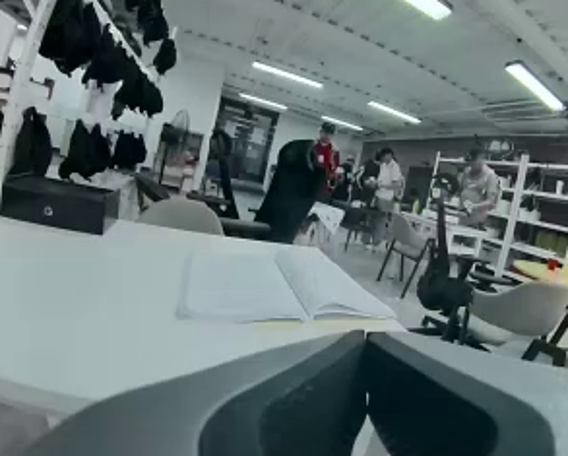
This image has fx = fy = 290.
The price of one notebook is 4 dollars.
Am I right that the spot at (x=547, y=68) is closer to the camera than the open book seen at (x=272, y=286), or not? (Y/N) N.
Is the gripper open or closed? Closed, or very nearly so
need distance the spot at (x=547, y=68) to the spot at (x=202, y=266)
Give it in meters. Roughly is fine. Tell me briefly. Around 4.0 meters.
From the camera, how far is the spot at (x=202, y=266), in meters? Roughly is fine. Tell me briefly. About 0.6 meters from the camera.
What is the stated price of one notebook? 4 dollars
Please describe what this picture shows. The picture shows a workshop-like room viewed from above a white table, with bound pages lying on the table, dark items hanging on a rack at the left, and several people standing among chairs and shelves in the background.
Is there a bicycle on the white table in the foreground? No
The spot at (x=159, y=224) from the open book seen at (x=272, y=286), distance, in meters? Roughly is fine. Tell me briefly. About 0.6 meters.
